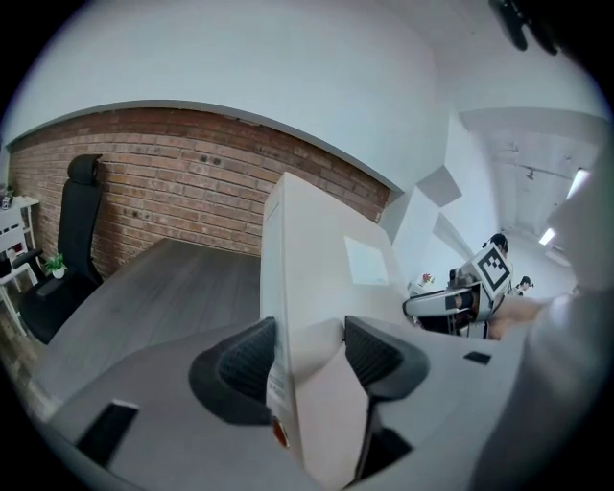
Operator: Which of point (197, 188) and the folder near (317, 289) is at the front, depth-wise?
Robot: folder near (317, 289)
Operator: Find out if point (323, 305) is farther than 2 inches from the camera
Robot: Yep.
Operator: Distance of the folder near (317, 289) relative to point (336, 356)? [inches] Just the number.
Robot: 2.1
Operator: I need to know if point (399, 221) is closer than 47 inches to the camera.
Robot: Yep.
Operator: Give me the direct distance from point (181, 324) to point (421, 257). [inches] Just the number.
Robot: 56.1
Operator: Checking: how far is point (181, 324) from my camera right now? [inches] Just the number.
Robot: 10.9
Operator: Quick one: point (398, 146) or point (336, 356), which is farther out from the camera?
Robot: point (398, 146)
